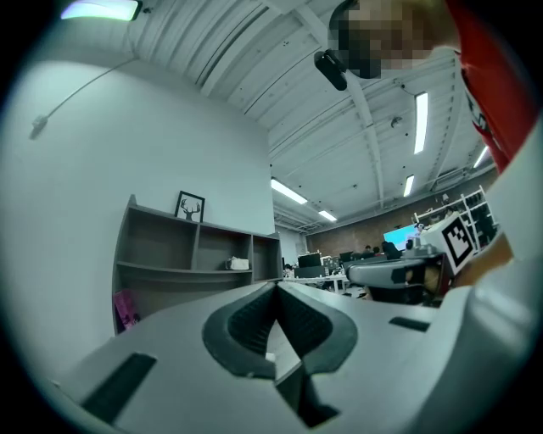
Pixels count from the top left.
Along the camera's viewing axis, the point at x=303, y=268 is 278 cm out.
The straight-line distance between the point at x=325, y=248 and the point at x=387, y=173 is 346 cm.
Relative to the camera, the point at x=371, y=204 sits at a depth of 378 cm.
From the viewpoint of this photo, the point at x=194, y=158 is 74 cm away.
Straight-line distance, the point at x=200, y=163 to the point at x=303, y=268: 281 cm.
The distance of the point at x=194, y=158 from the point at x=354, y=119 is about 219 cm.
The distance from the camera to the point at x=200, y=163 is 77 cm.
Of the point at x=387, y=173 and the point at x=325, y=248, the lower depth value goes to the point at x=387, y=173.
